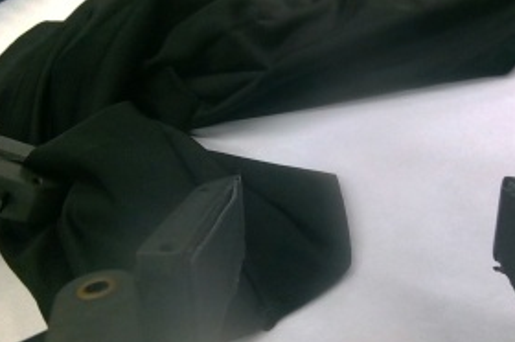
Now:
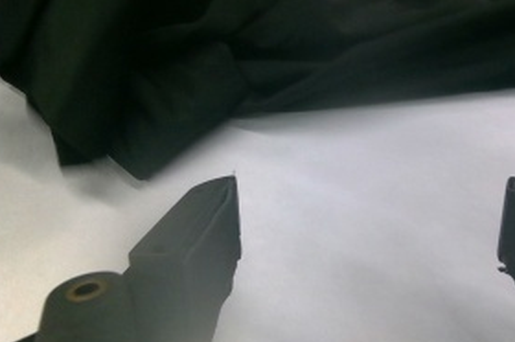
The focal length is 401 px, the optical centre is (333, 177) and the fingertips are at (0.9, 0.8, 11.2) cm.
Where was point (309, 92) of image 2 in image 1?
[252, 99]
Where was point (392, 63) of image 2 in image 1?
[329, 68]
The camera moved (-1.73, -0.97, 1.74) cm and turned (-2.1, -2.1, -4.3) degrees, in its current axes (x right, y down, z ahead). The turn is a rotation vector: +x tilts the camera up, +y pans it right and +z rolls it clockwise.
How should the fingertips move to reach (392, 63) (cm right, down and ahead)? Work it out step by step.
In image 1: (329, 68)
Lens distortion: small
Without the rotation = (329, 68) rotated by (2.1, 2.1, 4.3) degrees = (353, 53)
Parallax in x = 353 - 392 = -39 px
Pixels from centre = 353 - 333 = 20 px
Depth = (focal length * move right - pixels from centre * move ahead) / parallax = (401 * (-1.73) - 20 * 1.74) / (-39) = (-693.73 - 34.8) / (-39) = -728.53 / (-39) = 18.7 cm
Right of the camera = (x - centre x) * depth / focal length = (392 - 333) * 18.7 / 401 = 2.8 cm
Down from the camera = (y - centre y) * depth / focal length = (63 - 177) * 18.7 / 401 = -5.3 cm
Offset = (right, down, depth) - fingertips = (2.8, -5.3, 18.7) - (0.9, 0.8, 11.2) = (1.9, -6.1, 7.5) cm
Between the fingers? no
